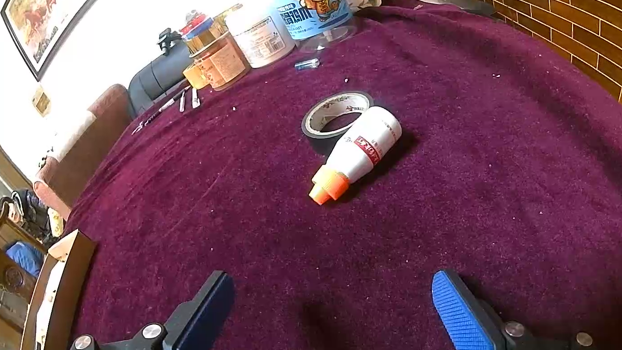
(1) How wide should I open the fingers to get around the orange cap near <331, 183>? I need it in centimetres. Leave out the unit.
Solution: 2
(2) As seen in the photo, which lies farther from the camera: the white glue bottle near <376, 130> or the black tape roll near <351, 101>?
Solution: black tape roll
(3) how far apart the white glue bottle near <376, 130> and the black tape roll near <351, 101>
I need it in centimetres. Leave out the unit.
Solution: 6
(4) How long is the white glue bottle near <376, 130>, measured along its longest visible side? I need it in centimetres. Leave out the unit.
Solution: 7
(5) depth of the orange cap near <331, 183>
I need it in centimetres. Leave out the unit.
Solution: 16
